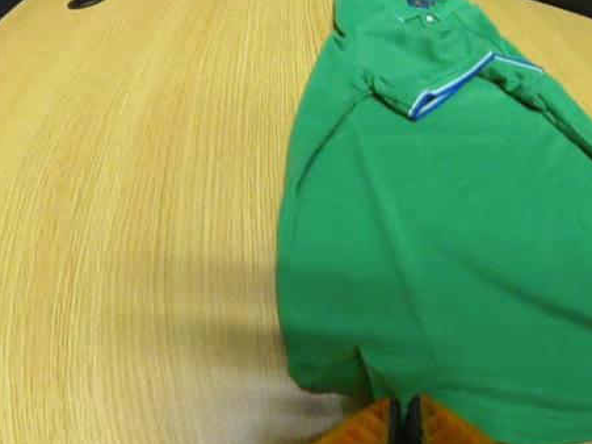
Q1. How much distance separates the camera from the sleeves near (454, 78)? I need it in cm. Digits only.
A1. 31.7

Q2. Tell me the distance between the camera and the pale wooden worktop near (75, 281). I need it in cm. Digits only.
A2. 19.8

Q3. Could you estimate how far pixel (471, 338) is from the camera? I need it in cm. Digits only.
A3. 19.0

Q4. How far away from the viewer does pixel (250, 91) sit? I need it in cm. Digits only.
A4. 29.5

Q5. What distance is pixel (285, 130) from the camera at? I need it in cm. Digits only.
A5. 27.1

